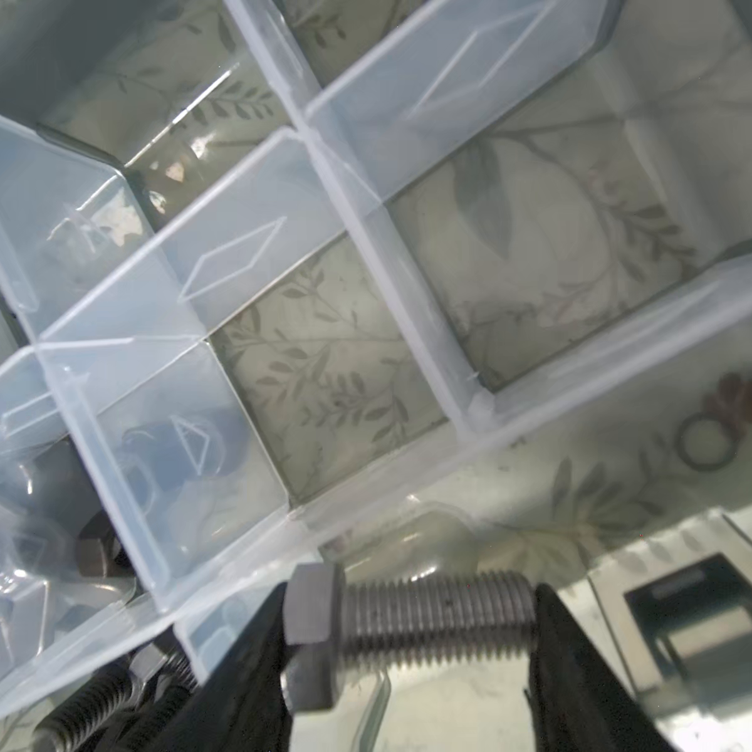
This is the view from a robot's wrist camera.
Looking through the camera, the silver screw seen at <408, 625> is about 77 millimeters away.
